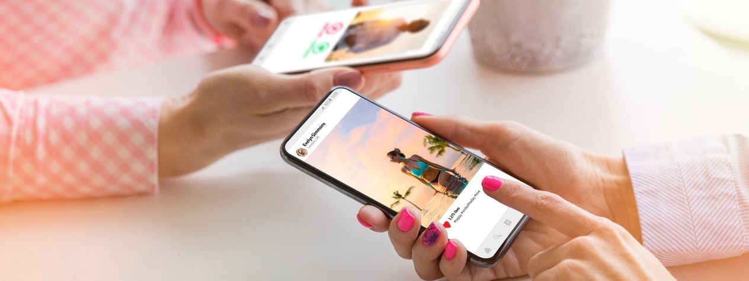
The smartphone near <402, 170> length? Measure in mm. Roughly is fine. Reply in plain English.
143 millimetres.
